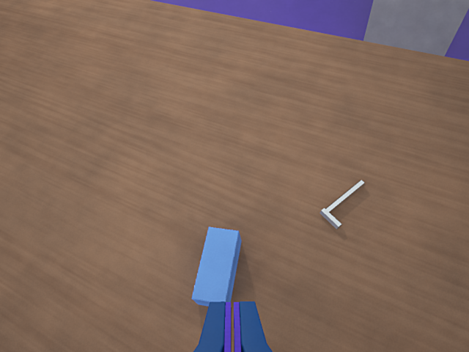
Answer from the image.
Query: Give the straight-line distance between the block seen at (218, 266) and the tool tip. (in cm)
Result: 10.7 cm
Query: Give the along-axis distance from the fingertip plane to the hex key seen at (340, 202). (in cm)
Result: 14.1 cm
Query: Is the hex key seen at (340, 202) on the gripper's line, within 5 cm?
Result: no
Query: find the forward offset of the surface at (67, 72) from the fingertips along the gripper's pointing direction
(in cm)
Result: 30.3 cm
Query: Where is the surface at (413, 116) left-right relative to the gripper fingers, and how far (cm)?
Result: 16.9 cm to the right
Query: Alignment to the surface at (67, 72), two components please: lateral and vertical. (in cm)
Result: 19.8 cm to the left, 12.7 cm up
